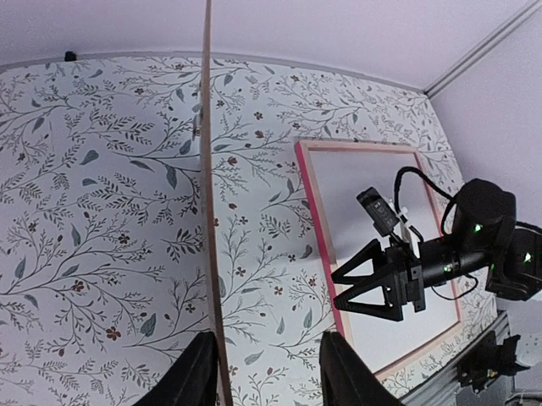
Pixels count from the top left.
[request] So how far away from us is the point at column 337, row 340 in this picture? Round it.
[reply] 8 cm
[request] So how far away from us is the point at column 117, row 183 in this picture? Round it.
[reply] 37 cm
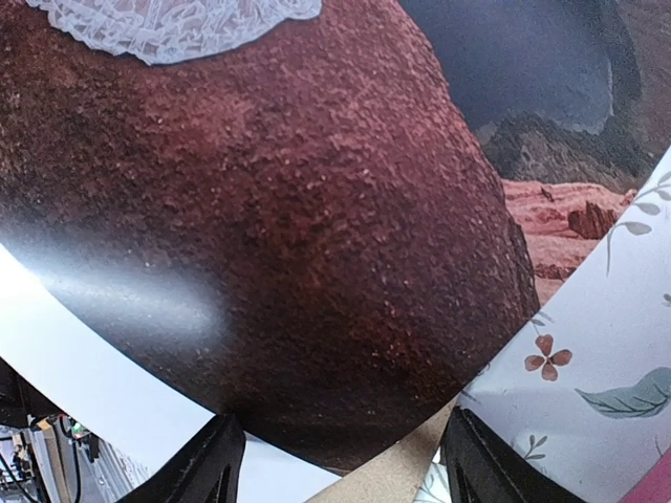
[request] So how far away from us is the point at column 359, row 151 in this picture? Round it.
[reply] 9 cm
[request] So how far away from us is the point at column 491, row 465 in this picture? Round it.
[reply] 7 cm
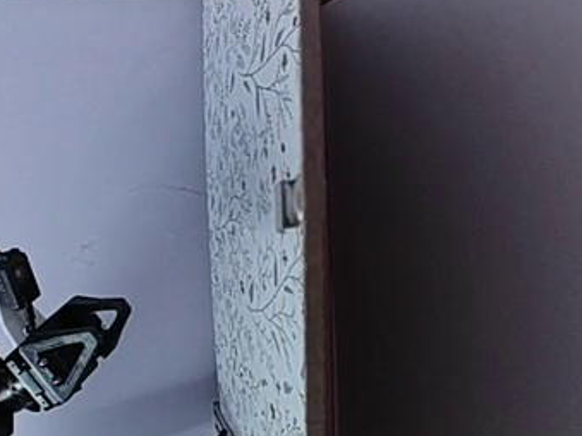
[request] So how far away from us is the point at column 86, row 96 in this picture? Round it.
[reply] 90 cm
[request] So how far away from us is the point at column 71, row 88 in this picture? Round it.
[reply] 90 cm
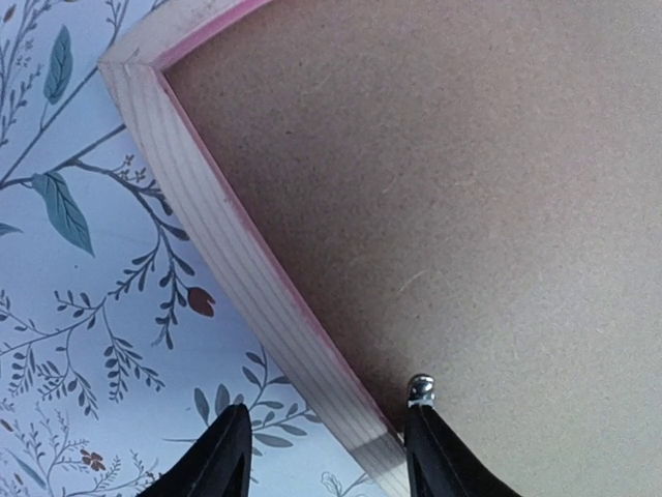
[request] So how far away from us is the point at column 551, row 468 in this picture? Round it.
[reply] 11 cm
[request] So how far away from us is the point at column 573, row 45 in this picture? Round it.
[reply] 9 cm
